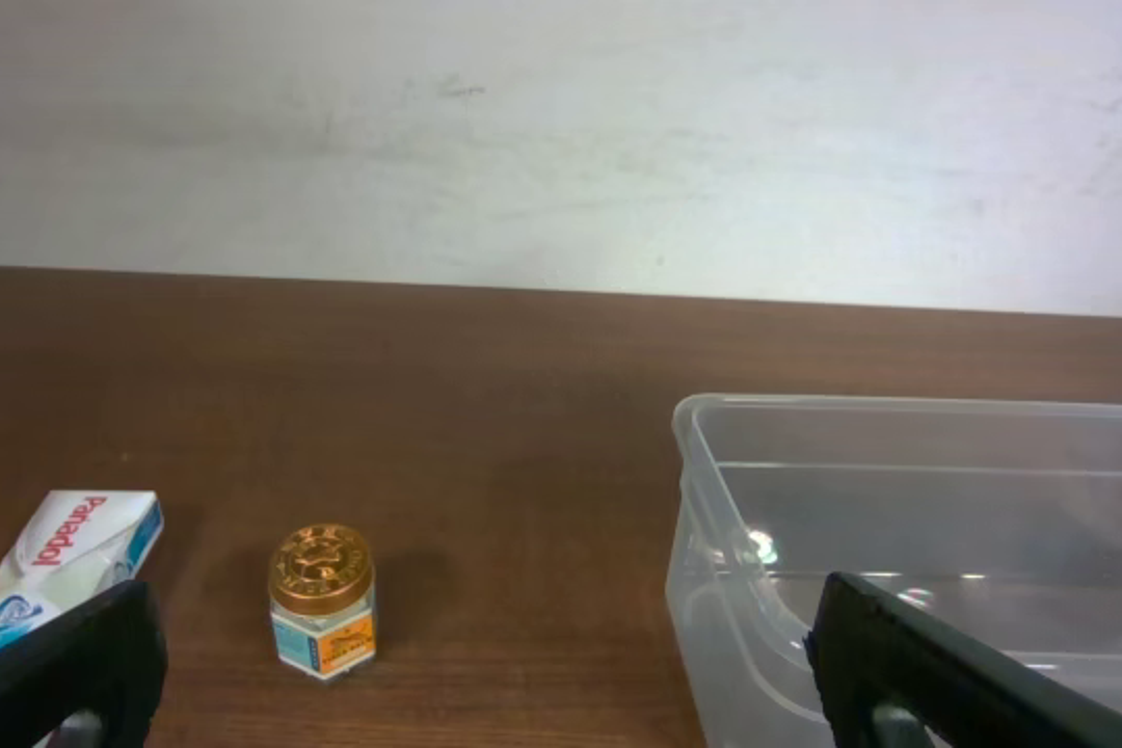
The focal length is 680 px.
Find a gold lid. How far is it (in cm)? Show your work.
Position in the image: (323, 557)
Edges: (271, 570), (372, 570)
Span in pixels = 372 - 271 = 101 px
Physical span ~ 3.9 cm
Distance = focal length * physical span / span in pixels = 680 * 3.9 / 101 = 26.3 cm
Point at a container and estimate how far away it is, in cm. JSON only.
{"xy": [979, 501], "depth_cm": 30.8}
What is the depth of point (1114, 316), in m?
0.636
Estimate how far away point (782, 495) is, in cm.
30.1
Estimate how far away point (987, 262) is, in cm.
61.3
